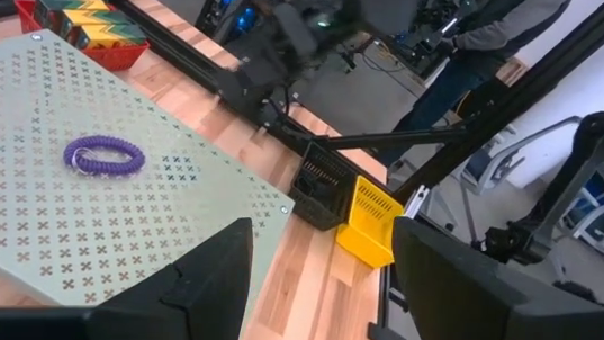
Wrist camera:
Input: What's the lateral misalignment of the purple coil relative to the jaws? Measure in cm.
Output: Left: 17.1 cm.
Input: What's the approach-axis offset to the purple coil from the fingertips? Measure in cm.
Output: About 17.2 cm.
